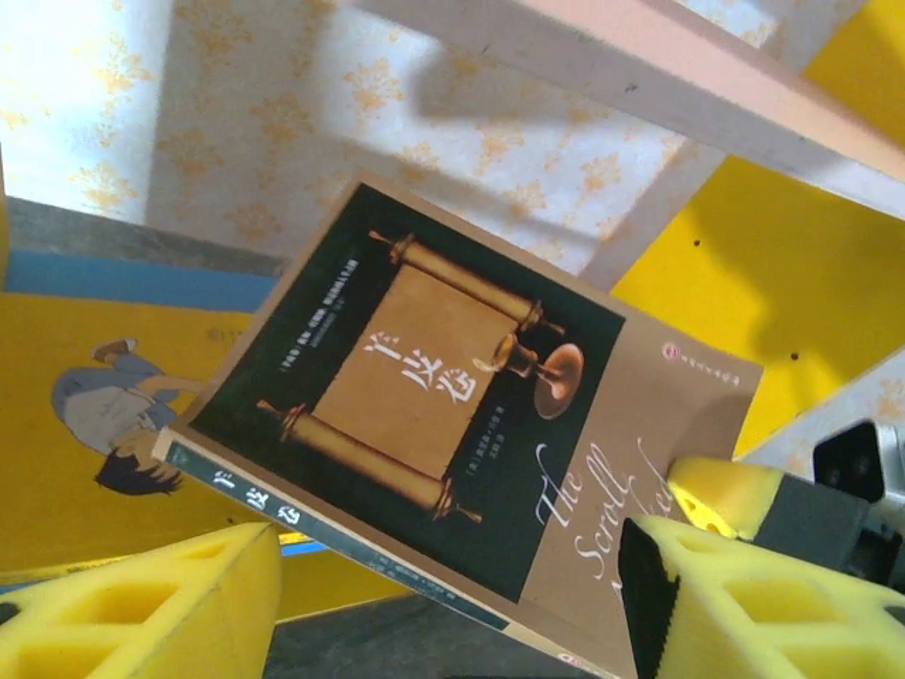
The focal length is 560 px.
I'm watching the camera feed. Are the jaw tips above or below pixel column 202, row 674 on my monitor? above
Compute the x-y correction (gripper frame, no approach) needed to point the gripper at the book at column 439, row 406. 0.2 in left / 1.8 in down
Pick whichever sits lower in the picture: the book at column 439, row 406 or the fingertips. the fingertips
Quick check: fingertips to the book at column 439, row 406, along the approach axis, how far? 4.6 in
